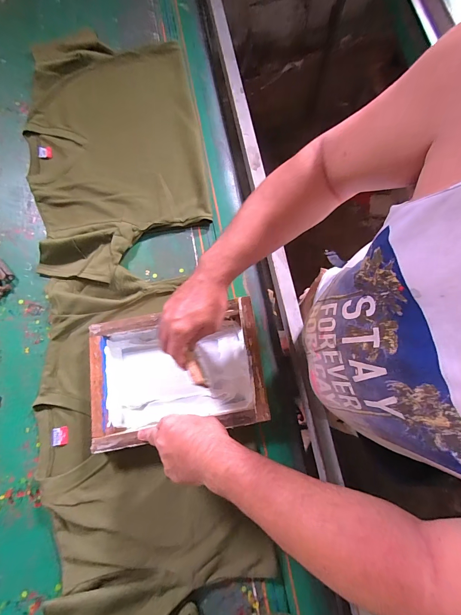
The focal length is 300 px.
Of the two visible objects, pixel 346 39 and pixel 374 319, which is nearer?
pixel 374 319

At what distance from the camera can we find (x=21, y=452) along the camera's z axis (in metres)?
0.546

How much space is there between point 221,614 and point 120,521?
0.214 meters

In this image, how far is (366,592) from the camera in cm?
26.6

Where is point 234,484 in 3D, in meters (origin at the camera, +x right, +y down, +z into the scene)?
(0.004, 0.202, 0.342)

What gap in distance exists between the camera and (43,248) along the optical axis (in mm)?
608

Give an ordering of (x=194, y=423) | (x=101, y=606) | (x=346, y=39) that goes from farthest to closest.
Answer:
(x=346, y=39) > (x=101, y=606) > (x=194, y=423)

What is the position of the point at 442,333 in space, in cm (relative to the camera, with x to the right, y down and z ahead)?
(18.3, 2.3, 25.7)

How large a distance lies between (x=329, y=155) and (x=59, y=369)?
22.91 inches

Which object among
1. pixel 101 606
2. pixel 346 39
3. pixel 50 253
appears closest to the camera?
pixel 101 606

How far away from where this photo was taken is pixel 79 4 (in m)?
0.798

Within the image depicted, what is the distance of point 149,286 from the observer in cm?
60.5

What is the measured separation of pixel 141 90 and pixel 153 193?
274 mm

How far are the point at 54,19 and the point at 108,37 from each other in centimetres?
15.7

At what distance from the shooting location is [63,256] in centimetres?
62.1

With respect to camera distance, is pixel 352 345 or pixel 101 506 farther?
pixel 101 506

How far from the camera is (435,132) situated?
249 mm

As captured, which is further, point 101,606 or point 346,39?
point 346,39

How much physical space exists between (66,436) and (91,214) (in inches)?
17.83

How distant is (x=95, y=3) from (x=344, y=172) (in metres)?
0.925

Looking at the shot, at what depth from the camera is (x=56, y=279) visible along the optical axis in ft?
2.025

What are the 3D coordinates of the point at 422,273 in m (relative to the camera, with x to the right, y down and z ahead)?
(0.172, -0.031, 0.268)

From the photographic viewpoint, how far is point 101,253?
60.8 cm
